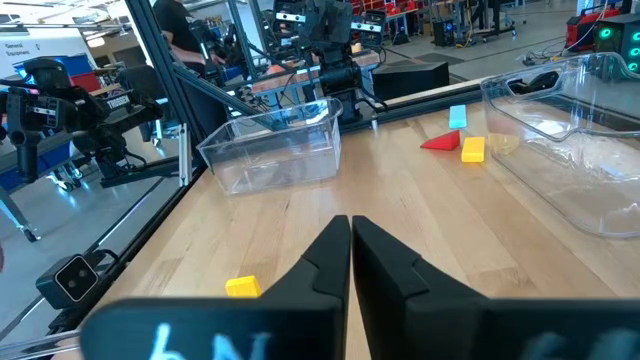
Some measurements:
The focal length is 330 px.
[INFO] point 550,122 camera range: 52.4 cm
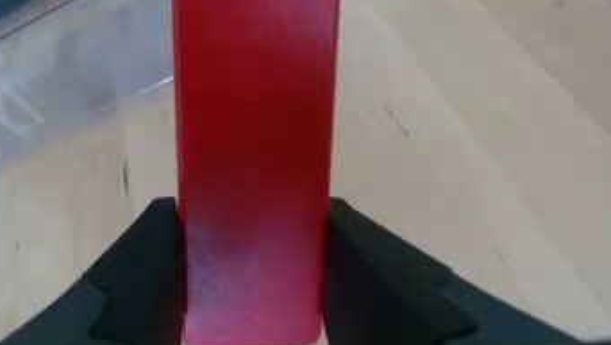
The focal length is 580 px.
[INFO] point 308,172 camera range: 9.5 cm
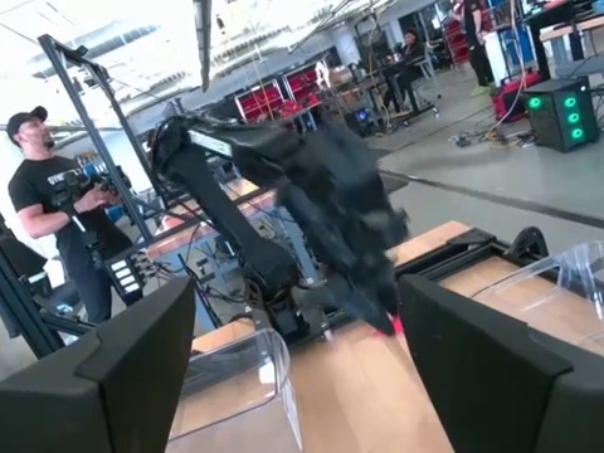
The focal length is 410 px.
[INFO] point 515,261 camera range: 65.3 cm
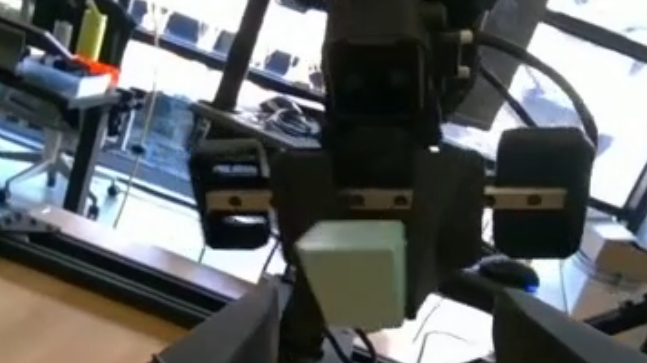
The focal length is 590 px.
[INFO] point 335,207 camera range: 27.5 cm
